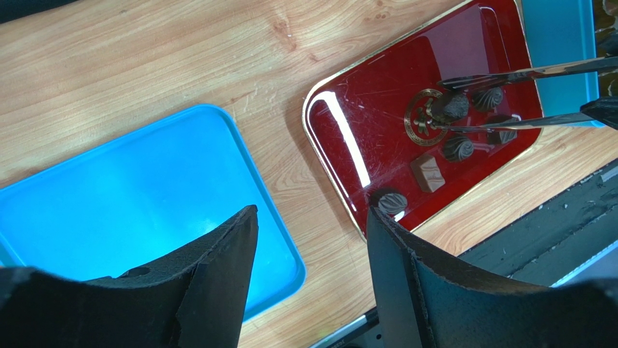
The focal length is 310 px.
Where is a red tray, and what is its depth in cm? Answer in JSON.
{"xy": [363, 119], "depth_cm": 28.8}
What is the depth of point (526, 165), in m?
0.36
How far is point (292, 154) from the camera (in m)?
0.28
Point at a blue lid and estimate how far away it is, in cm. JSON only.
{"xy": [99, 214], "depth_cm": 23.7}
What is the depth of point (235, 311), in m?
0.11
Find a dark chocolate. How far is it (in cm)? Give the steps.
Position in the image: (426, 169)
Edges: (419, 157), (436, 190)
Size in the image = sqrt((436 - 419)**2 + (190 - 157)**2) = 37 px
Actual size ~ 3.7 cm
Depth = focal length * actual size / size in the image = 310 * 3.7 / 37 = 31.0 cm
